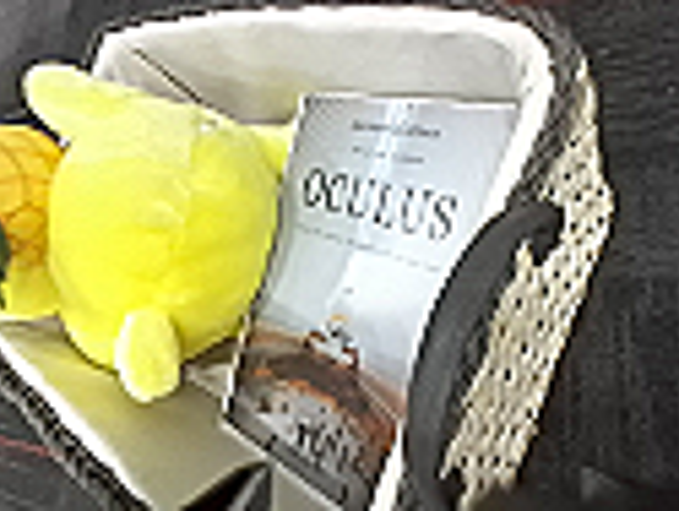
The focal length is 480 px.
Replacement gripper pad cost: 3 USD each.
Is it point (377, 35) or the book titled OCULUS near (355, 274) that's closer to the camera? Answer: It looks like point (377, 35) is nearer.
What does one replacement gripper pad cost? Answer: 3 USD
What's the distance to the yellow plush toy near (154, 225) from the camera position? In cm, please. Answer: I'd say 28.9cm.
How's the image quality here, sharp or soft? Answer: It's soft and low-res, with fine detail blurred.
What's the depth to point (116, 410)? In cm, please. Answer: Roughly 32.8cm.
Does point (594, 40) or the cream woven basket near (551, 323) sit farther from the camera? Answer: Farther: point (594, 40)
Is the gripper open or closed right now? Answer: Can't tell, no gripper is visible in the frame.
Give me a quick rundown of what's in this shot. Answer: A lined woven basket with a dark handle sits on a dark surface. Inside are a bright yellow plush toy and a book leaning to the right of it, with part of an orange-yellow item visible at the left edge.
